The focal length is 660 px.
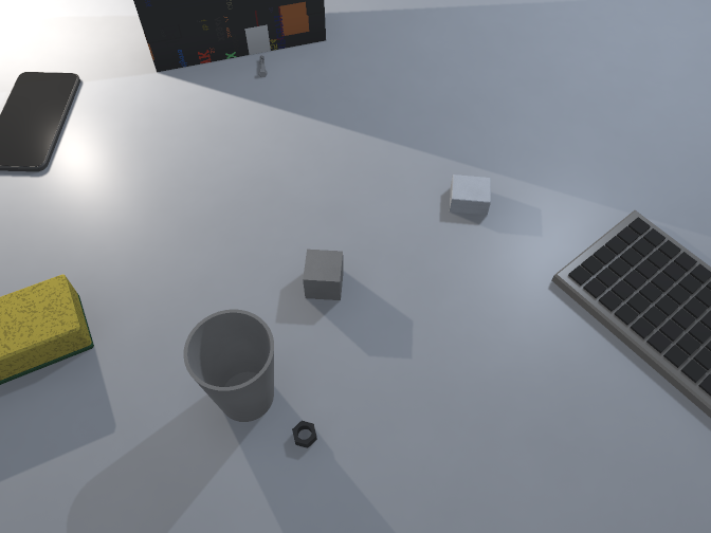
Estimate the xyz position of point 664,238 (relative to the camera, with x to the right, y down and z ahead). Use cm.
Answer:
(31.8, -2.9, 66.8)

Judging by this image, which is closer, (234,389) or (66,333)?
(234,389)

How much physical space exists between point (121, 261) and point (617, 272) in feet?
1.642

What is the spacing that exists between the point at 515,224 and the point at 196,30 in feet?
1.470

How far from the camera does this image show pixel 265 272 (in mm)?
667

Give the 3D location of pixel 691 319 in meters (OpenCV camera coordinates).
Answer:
(0.319, 0.051, 0.616)

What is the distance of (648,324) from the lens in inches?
24.18

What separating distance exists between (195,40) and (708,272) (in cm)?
63.8

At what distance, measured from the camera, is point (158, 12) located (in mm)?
764

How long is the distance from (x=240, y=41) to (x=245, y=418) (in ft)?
1.611

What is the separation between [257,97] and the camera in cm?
80.6

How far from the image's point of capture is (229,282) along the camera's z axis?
66.1 centimetres

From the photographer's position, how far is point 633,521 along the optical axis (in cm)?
53.4

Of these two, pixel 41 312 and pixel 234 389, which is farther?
pixel 41 312

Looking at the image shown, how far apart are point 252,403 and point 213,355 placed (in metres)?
0.055

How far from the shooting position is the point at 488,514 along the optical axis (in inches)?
21.16

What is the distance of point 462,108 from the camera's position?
2.610 feet

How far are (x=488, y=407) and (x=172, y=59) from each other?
22.40 inches

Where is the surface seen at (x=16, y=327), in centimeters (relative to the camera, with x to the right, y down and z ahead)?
(-30.2, 5.4, 58.9)

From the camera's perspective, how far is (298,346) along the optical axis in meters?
0.622
